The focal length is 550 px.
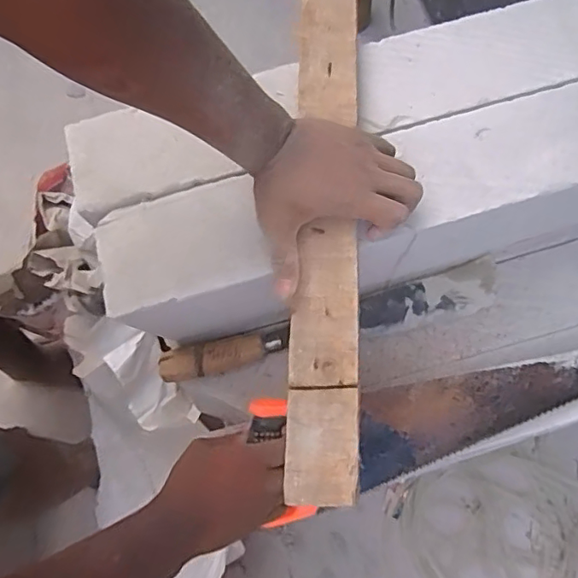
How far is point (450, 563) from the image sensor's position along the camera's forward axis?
973 millimetres

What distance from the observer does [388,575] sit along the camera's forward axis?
100.1 centimetres

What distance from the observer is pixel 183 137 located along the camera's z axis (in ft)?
1.72

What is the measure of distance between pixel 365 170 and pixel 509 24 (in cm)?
23.9

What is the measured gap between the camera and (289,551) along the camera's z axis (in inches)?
41.20

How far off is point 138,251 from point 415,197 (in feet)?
0.82

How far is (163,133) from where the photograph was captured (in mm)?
527

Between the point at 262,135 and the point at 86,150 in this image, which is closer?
the point at 262,135

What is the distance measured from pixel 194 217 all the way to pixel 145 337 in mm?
274

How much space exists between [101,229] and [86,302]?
0.982 feet

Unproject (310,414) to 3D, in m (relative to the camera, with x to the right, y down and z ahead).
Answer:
(0.017, 0.094, 0.431)

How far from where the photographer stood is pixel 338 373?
0.43 m

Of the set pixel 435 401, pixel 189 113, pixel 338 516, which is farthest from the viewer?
pixel 338 516

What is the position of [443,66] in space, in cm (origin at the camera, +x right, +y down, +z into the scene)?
(15.0, -21.6, 50.4)

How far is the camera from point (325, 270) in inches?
17.51

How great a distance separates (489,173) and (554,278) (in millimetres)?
232

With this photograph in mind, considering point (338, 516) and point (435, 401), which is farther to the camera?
point (338, 516)

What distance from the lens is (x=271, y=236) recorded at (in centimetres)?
42.6

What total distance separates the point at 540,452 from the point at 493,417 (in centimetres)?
45.9

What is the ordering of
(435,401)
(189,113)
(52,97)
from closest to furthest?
(189,113), (435,401), (52,97)

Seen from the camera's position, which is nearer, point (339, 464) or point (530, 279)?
point (339, 464)

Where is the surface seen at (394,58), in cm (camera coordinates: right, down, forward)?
(10.3, -22.6, 51.1)

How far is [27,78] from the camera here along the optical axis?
65.73 inches
